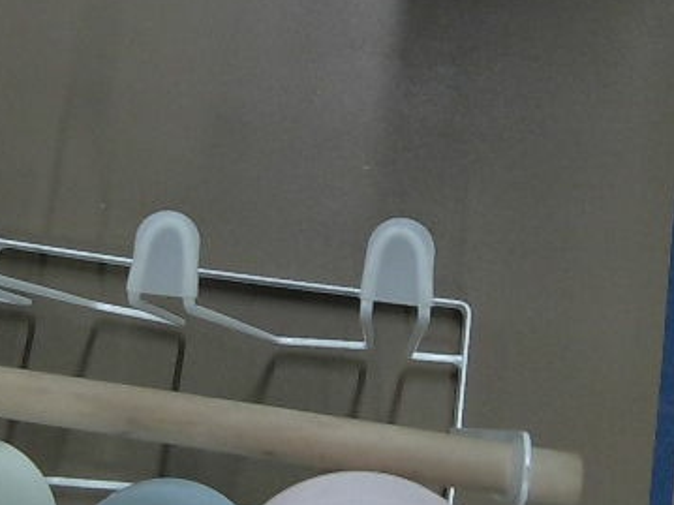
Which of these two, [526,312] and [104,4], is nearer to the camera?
[526,312]

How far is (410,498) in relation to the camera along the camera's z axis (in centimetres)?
17.4

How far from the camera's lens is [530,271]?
408mm

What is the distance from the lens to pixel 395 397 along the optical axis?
397 mm

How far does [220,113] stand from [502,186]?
0.140 metres

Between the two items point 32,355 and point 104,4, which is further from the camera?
point 104,4

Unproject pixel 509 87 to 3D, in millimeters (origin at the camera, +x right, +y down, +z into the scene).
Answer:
(83, -80, 427)

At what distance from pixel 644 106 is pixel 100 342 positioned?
0.924ft

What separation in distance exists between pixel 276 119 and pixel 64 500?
20.5 centimetres

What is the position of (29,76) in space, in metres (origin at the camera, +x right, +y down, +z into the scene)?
(-0.154, -0.089, 0.430)

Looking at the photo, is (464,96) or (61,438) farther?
(464,96)

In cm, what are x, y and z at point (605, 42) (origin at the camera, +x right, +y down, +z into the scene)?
(13.0, -10.2, 43.1)

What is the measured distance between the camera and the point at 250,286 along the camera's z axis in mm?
406

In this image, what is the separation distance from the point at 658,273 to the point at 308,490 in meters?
0.279

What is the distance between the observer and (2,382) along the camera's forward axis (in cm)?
22.5

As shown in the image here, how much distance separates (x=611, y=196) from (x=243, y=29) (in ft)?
0.642

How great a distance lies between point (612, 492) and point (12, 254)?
0.977ft

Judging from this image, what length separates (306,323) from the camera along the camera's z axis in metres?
0.403

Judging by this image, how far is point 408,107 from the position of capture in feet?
1.394

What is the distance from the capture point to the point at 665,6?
434 millimetres

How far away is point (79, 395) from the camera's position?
22.4 cm
